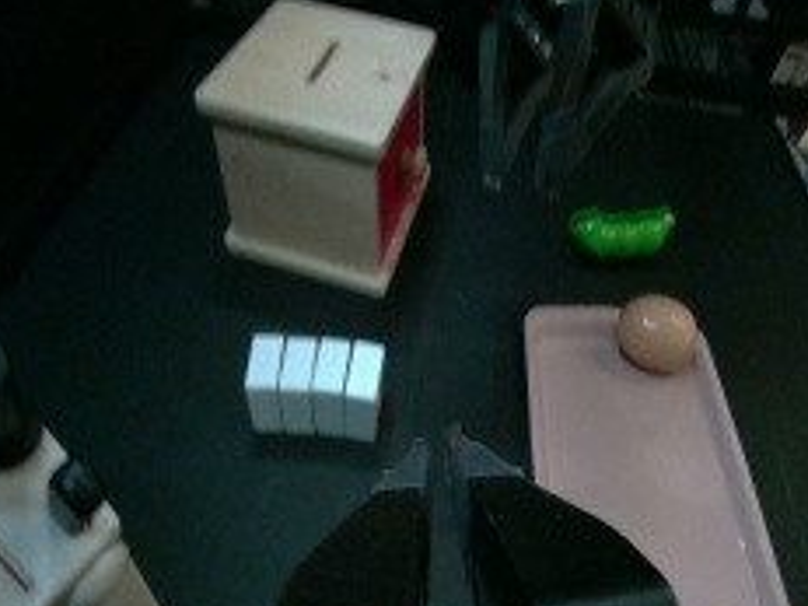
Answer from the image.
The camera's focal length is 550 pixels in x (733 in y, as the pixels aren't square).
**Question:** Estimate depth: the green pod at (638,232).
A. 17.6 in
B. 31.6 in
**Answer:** A

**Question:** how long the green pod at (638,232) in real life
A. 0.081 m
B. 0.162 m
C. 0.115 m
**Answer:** A

